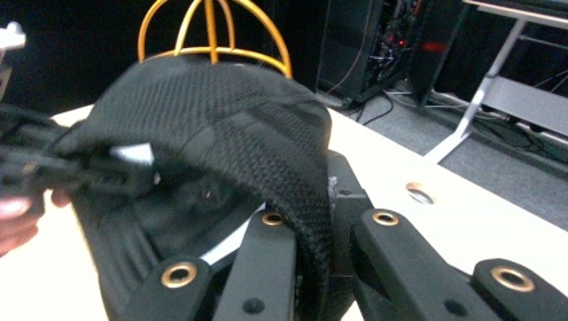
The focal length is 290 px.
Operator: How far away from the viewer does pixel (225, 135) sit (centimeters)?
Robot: Estimated at 7.4 cm.
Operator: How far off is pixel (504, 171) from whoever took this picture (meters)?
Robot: It's about 1.460 m away.
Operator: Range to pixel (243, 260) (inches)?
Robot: 2.4 in, roughly.
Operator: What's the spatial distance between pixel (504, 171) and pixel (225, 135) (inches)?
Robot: Around 70.6 in, point to point.
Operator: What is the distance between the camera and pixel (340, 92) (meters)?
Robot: Roughly 1.819 m.
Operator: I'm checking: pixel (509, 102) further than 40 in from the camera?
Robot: Yes.
